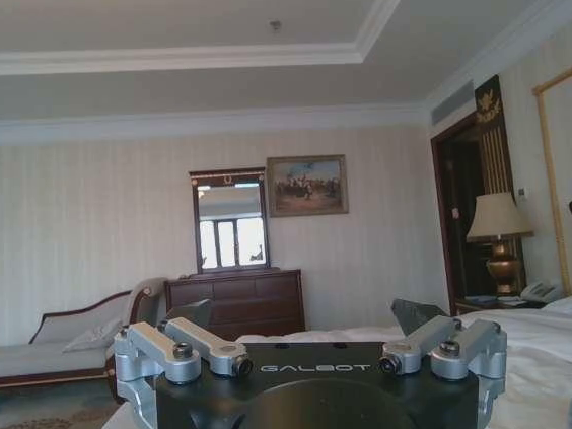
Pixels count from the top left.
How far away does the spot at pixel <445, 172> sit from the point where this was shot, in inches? 159.4 in
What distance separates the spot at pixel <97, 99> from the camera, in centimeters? 344.8 cm
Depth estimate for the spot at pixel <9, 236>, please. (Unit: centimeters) 368.2 cm
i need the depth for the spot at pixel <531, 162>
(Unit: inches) 110.2 in
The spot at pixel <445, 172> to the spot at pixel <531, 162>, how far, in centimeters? 125.6 cm
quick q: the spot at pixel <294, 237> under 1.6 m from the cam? no
